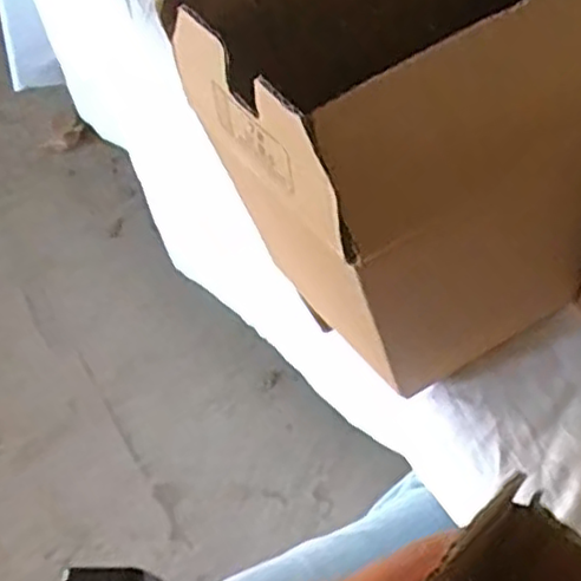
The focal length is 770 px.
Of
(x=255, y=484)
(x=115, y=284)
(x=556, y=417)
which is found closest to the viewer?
(x=556, y=417)

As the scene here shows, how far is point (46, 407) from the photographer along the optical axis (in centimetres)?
119.4

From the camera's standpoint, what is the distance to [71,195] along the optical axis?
1.443 metres

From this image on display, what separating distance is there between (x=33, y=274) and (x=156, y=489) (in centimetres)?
44.1

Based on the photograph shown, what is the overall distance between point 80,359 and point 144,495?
26.2 centimetres

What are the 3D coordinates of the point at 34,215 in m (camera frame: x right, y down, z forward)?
(-0.449, -0.135, 1.429)

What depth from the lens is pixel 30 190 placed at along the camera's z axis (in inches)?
57.75

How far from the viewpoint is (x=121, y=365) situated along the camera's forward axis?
1243 millimetres

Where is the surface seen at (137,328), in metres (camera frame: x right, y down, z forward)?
(-0.241, 0.060, 1.276)

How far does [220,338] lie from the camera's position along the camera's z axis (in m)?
1.222

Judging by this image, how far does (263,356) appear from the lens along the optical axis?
3.855 ft

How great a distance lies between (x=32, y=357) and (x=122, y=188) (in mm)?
343

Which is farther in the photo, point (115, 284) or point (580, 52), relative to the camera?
point (115, 284)

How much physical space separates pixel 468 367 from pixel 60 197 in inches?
45.39

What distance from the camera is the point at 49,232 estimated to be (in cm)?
140.8

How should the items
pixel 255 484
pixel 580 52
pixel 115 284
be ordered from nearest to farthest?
pixel 580 52, pixel 255 484, pixel 115 284

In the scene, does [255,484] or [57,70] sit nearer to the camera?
[255,484]

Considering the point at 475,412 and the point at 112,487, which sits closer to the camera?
the point at 475,412

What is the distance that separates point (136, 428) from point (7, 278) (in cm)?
35.7

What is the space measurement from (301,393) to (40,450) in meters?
0.379

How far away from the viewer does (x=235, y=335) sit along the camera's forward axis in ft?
3.931

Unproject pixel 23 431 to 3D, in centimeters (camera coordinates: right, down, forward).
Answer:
(-38.1, 20.2, 117.5)

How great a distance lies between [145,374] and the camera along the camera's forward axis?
1230mm
